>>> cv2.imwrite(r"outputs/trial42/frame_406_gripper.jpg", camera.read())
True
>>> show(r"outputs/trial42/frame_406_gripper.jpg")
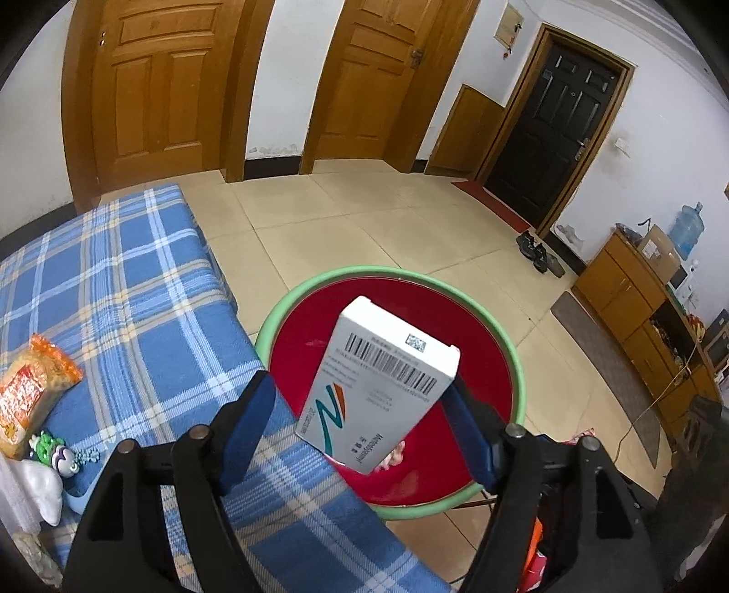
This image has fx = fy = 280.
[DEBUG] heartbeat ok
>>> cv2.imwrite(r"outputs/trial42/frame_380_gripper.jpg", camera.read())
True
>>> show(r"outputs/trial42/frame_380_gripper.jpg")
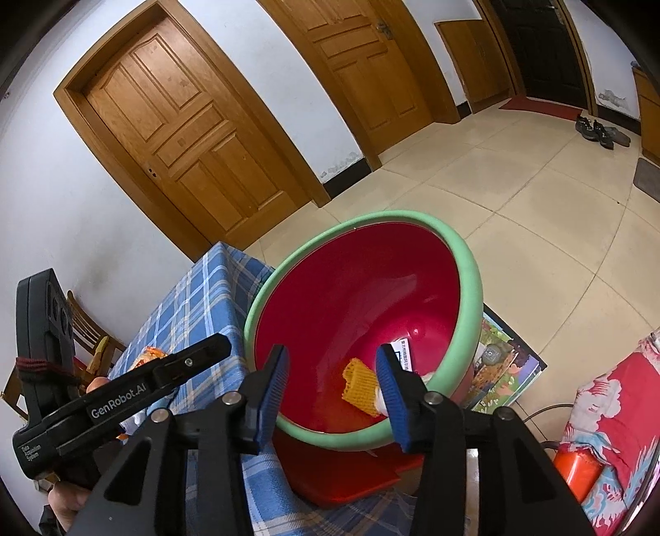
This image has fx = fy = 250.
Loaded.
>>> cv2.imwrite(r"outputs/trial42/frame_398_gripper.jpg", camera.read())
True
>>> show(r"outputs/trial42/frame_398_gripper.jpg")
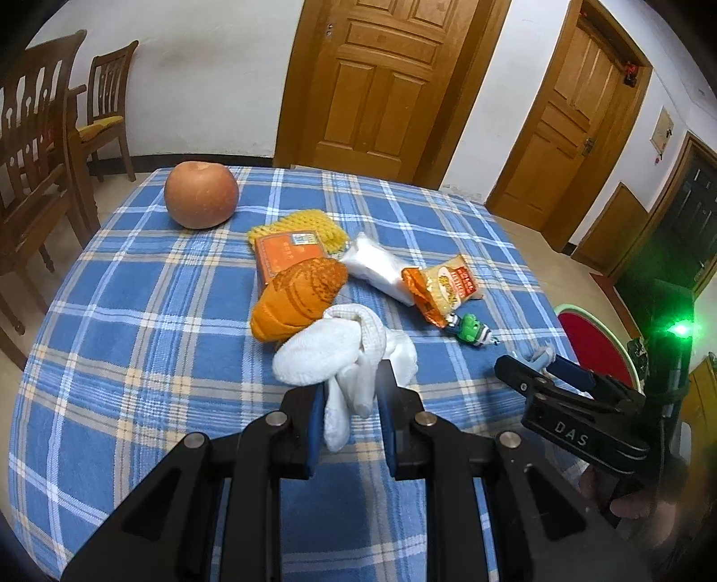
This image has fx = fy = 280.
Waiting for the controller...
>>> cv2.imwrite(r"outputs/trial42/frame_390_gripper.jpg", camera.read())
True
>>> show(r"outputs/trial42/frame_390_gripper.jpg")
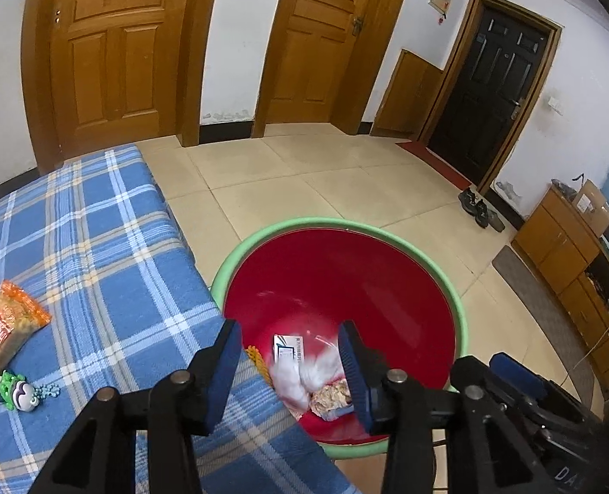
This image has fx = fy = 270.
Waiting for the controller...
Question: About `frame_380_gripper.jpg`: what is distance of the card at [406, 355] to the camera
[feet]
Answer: 1.3 feet

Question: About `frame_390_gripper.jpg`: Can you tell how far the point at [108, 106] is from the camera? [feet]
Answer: 3.4 feet

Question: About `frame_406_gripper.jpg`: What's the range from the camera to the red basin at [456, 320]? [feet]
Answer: 1.0 feet

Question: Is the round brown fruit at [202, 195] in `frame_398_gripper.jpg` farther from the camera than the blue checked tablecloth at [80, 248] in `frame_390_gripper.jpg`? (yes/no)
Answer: yes

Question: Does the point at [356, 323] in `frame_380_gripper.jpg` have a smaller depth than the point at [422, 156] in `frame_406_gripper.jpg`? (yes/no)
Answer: yes

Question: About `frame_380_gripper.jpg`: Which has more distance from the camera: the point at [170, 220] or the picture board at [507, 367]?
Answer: the point at [170, 220]

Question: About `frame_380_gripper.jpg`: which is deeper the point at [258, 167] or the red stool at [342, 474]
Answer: the point at [258, 167]

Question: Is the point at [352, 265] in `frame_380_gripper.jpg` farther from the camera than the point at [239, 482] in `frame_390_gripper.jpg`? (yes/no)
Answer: yes

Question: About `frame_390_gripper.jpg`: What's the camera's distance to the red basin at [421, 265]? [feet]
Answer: 0.9 feet

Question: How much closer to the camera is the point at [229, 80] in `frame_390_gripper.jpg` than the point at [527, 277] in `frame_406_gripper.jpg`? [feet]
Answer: 1.0 feet

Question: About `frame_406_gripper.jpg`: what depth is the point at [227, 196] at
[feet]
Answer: 4.0 feet

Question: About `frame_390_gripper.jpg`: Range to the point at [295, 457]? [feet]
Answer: 0.4 feet

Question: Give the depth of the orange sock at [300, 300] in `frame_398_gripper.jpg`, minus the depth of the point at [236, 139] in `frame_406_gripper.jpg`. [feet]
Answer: -3.3 feet

